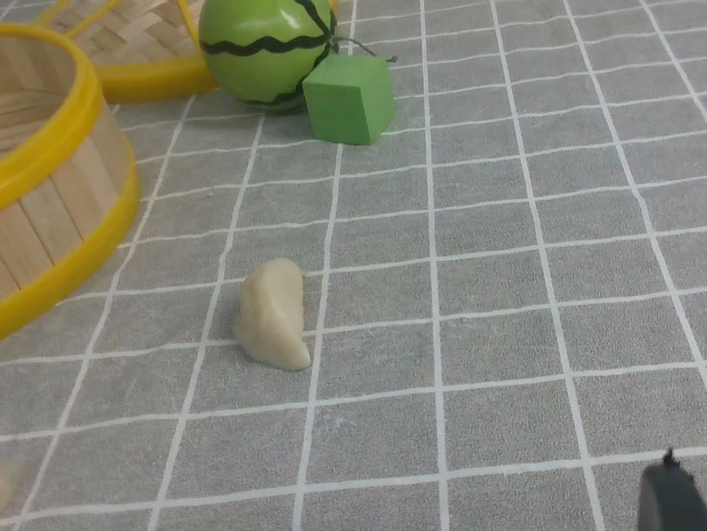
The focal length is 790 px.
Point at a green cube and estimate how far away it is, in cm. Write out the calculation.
Pixel: (346, 86)
Opposite edges: (304, 99), (393, 99)
Span in the image = 393 - 304 = 89 px
Physical span ≈ 4.8 cm
Distance from the camera = focal length · physical span / span in the image = 790 · 4.8 / 89 = 42.6 cm
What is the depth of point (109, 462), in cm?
29.2
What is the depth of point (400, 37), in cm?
52.4
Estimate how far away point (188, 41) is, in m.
0.517
